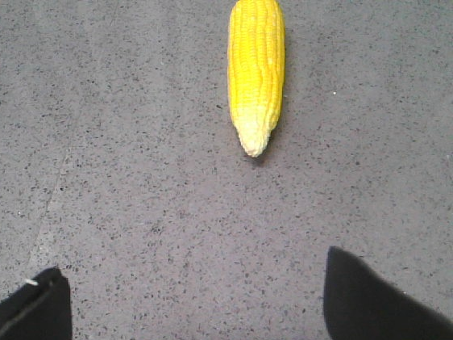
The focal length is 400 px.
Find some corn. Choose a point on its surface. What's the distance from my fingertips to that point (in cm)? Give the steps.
Where the fingertips would meet: pixel (202, 293), depth ≈ 11.7 cm
Corn: pixel (256, 26), depth ≈ 35.2 cm
Ahead = object depth - fingertip depth = 35.2 - 11.7 = 23.5 cm
Right of the fingertips ≈ 5.4 cm
Down from the fingertips ≈ -17.1 cm
Straight-line distance = sqrt(ahead^2 + right^2 + down^2) = sqrt(23.5^2 + 5.4^2 + (-17.1)^2) = 29.6 cm
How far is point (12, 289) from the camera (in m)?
0.265
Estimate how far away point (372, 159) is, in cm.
32.2
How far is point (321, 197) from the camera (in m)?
0.302
